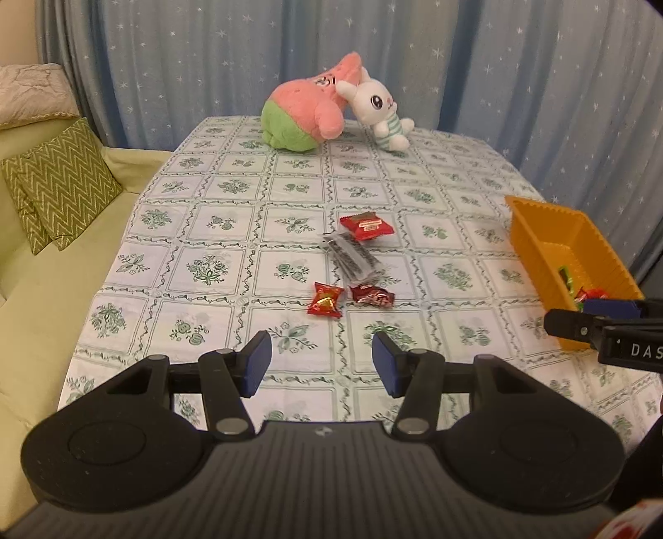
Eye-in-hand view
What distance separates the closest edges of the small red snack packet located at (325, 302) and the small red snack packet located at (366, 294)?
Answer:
0.010 metres
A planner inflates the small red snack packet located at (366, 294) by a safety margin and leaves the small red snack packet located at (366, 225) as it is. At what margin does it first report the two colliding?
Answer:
0.066 metres
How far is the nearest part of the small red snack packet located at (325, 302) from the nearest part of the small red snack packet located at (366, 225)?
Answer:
0.077 metres
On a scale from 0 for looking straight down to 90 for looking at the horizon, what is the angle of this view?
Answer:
44°
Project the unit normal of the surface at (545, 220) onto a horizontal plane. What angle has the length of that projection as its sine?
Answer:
73°
